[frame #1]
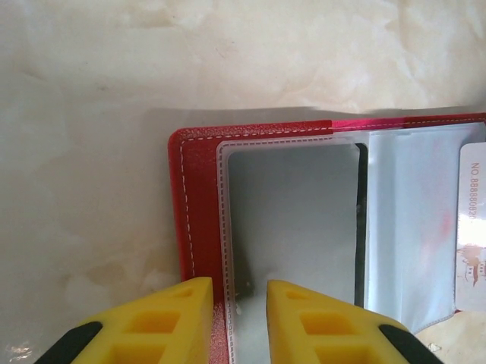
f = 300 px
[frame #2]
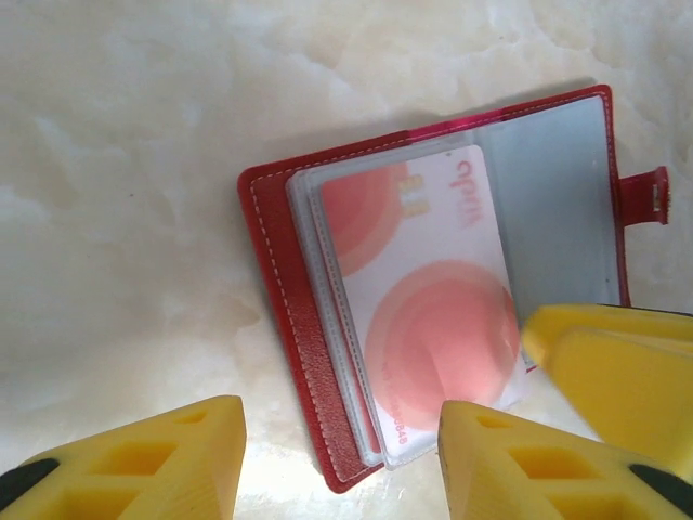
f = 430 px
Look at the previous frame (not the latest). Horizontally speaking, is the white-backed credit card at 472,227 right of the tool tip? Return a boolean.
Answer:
True
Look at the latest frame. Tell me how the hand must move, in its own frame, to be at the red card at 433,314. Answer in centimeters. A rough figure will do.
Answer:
3cm to the right, 0cm up and 4cm forward in the gripper frame.
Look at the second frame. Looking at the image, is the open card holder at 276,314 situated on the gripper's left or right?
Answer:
The open card holder at 276,314? left.
